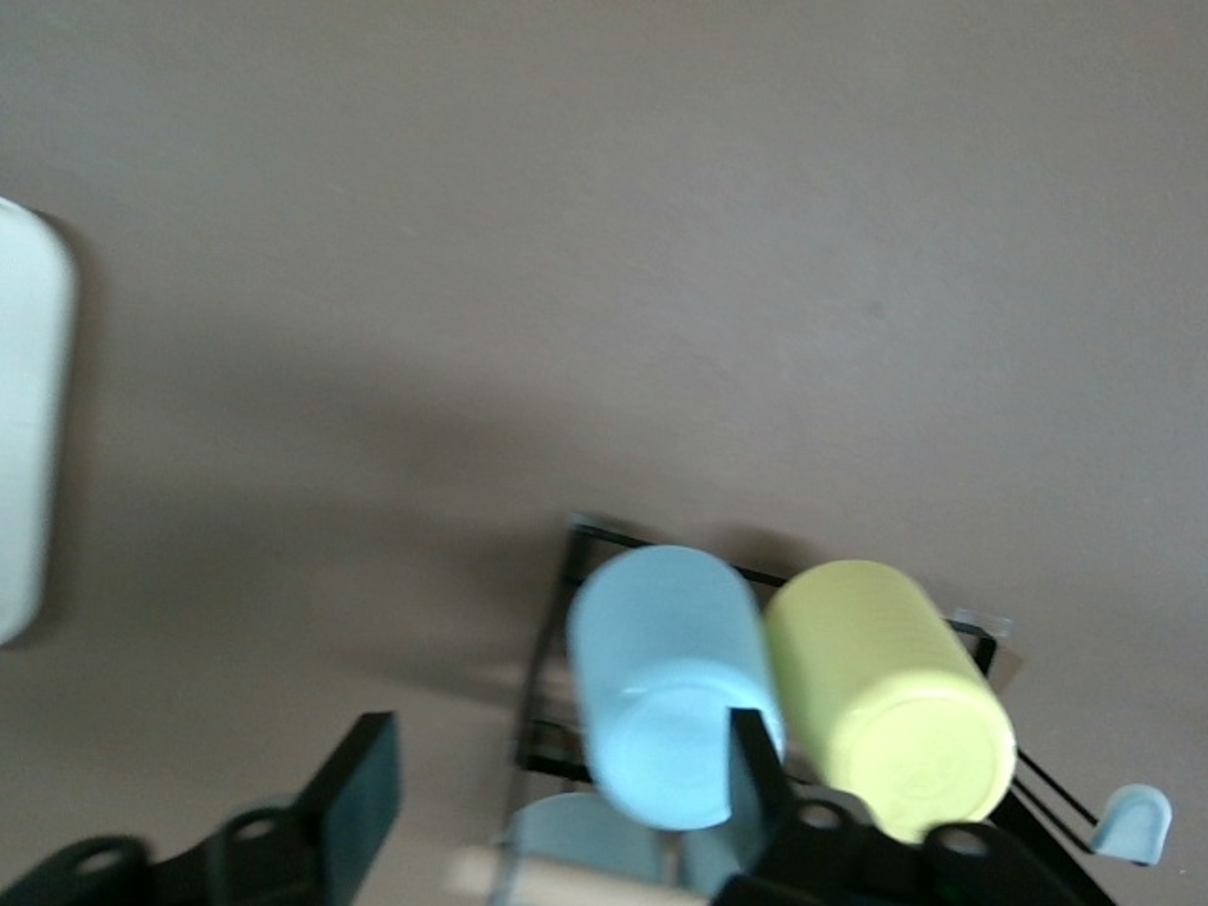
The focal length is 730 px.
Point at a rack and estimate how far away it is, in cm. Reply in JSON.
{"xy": [557, 644], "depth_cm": 37.8}
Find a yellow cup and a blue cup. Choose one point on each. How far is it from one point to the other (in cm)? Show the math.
Yellow cup: at (888, 701), depth ≈ 22.0 cm
Blue cup: at (659, 689), depth ≈ 21.8 cm
Difference in the image plane ≈ 6.9 cm
Depth difference = 22.0 - 21.8 = 0.2 cm
Distance = √(difference in the image plane² + depth difference²) = √(6.9² + 0.2²) = 6.9 cm
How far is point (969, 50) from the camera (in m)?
0.337
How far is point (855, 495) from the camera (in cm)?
37.2
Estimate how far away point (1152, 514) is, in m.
0.379
